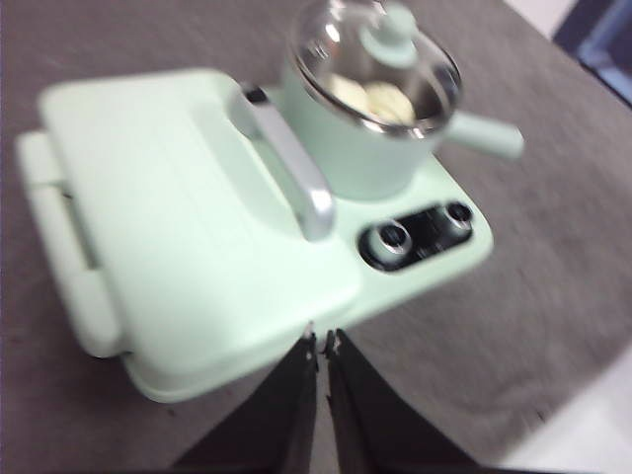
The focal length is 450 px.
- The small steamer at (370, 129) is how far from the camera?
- approximately 350 millimetres
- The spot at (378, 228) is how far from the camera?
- approximately 384 millimetres
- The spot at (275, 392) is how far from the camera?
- approximately 88 millimetres
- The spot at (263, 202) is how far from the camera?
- approximately 338 millimetres
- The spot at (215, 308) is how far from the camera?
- approximately 284 millimetres
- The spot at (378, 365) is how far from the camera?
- approximately 390 millimetres
